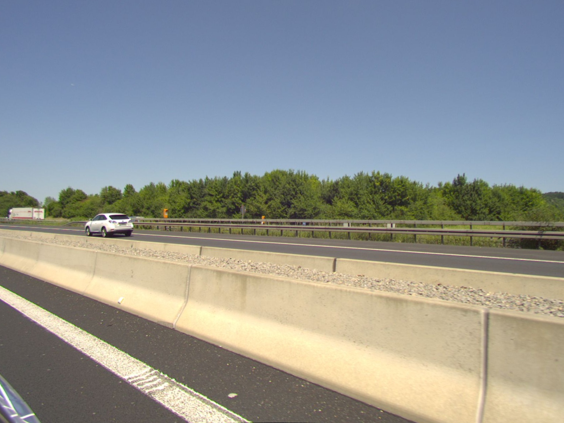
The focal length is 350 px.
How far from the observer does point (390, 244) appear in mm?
17417

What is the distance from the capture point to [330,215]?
6862cm

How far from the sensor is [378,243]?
18.2 metres

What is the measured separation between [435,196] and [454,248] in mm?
61055

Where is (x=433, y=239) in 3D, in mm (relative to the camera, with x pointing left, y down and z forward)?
(-8120, 1437, 18994)

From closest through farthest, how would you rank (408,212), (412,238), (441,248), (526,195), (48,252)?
1. (48,252)
2. (441,248)
3. (412,238)
4. (408,212)
5. (526,195)

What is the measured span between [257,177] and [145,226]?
54.7 m

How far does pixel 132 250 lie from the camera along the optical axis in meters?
10.0

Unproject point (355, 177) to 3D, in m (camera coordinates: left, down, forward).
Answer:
(-14.92, -6.67, 71.23)

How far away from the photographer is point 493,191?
65.9 metres

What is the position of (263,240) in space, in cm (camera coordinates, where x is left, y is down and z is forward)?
(110, 170, 2137)

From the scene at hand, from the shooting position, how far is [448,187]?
70.9 meters

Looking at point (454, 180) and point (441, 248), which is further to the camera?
point (454, 180)

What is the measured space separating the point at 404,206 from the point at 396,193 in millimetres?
5411

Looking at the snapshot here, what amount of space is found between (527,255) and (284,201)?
6014cm

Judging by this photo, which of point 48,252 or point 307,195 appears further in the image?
point 307,195

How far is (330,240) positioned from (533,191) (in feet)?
229

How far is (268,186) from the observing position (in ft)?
250

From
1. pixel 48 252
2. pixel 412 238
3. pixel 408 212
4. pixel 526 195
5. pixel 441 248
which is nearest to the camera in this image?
pixel 48 252

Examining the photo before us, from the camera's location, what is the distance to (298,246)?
16.8m

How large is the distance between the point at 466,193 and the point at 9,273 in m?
69.5

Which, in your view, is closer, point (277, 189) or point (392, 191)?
point (392, 191)

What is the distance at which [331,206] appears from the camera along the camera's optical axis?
71.9 m
